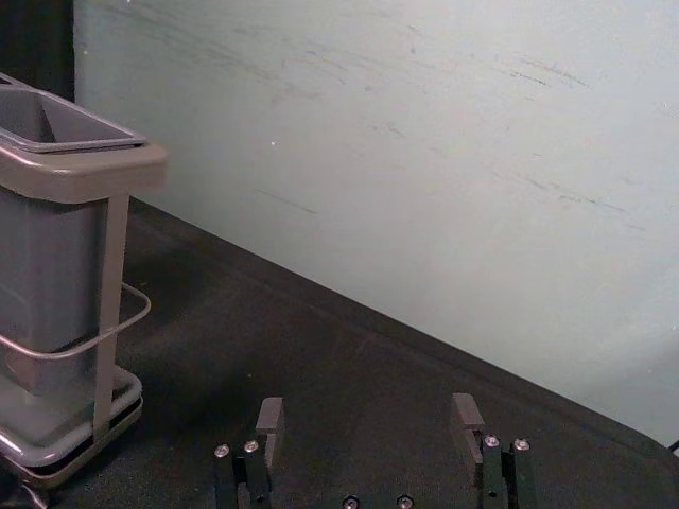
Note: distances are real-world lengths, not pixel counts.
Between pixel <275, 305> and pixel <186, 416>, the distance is 14.1 cm.
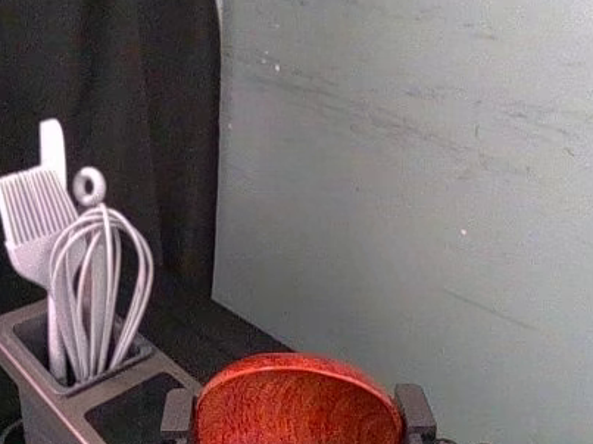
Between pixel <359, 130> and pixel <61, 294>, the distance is 57.6 cm.
